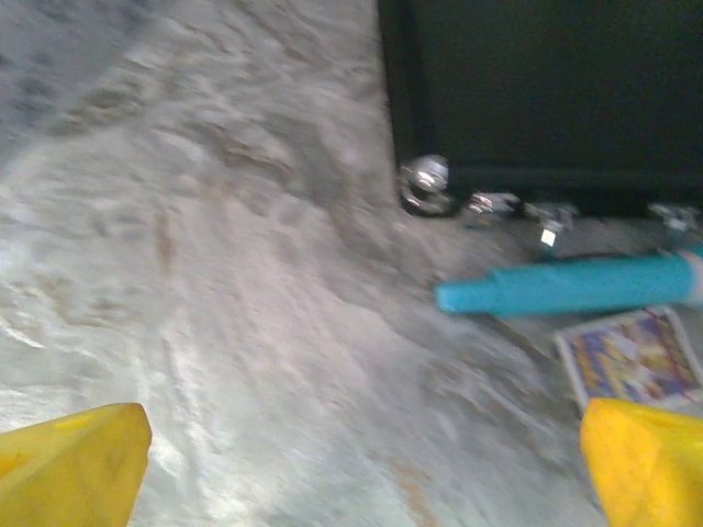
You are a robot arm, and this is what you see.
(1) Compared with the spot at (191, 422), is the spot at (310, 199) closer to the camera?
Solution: no
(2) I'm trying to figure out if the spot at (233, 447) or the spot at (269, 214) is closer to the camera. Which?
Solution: the spot at (233, 447)
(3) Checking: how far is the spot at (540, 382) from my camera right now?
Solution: 27.9 centimeters
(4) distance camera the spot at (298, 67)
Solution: 33.4 centimeters
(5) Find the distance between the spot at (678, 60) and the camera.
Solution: 29.7 centimeters
